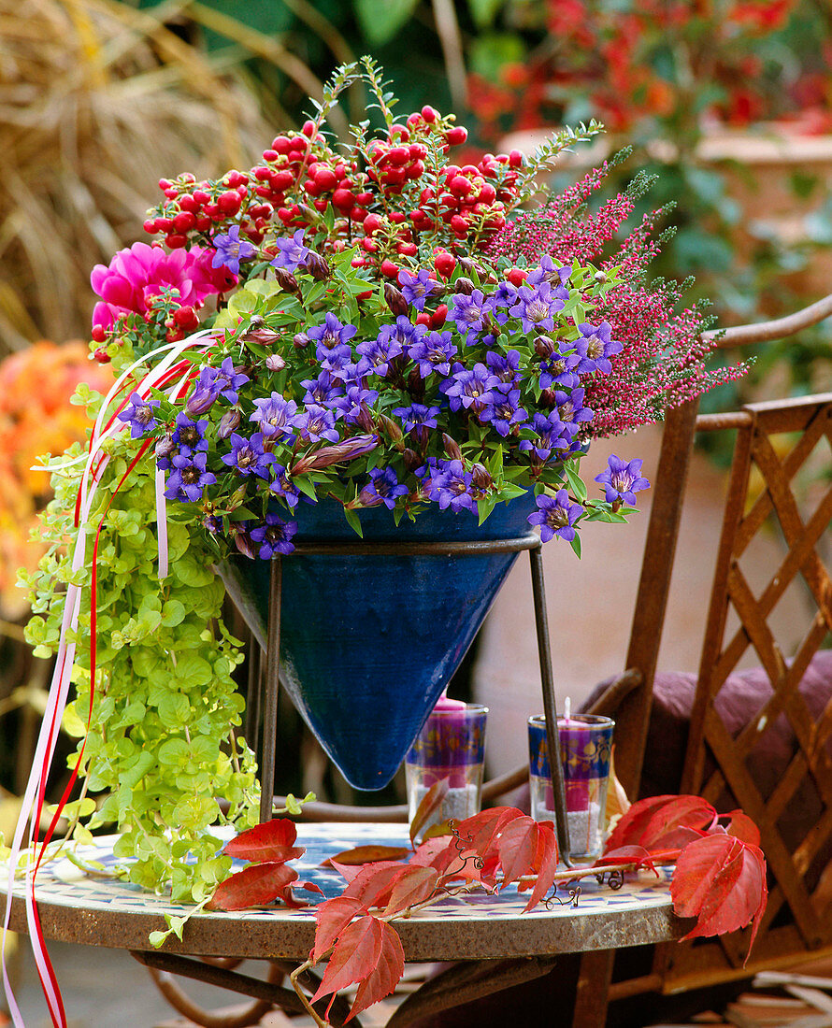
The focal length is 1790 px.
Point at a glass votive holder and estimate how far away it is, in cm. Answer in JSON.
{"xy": [576, 778], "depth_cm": 148.4}
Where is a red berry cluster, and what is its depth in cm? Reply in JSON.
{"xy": [353, 195], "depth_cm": 138.6}
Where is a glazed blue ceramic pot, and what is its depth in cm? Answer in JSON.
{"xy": [380, 627], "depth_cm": 138.0}
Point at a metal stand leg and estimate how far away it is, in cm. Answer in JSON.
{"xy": [551, 700], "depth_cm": 143.8}
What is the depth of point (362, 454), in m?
1.282
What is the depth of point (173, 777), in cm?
135.9
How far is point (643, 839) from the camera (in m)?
1.434
